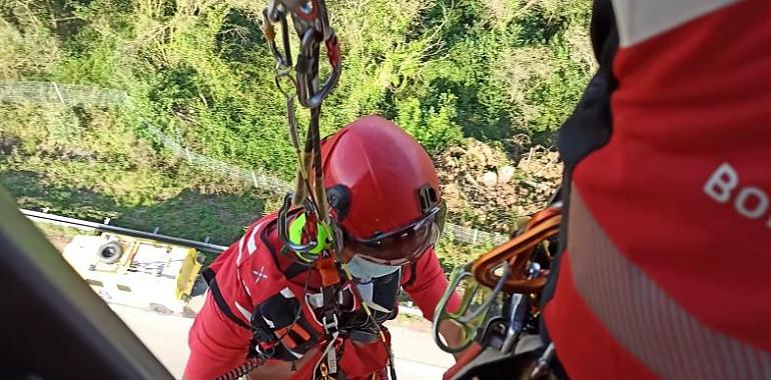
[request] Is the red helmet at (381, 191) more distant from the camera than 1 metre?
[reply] yes
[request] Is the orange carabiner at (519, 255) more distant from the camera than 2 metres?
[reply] no
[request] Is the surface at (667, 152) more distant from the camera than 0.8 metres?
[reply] yes
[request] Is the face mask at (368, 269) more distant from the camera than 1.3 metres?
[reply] yes
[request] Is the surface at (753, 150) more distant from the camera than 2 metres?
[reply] no
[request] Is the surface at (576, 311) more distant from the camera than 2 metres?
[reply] no
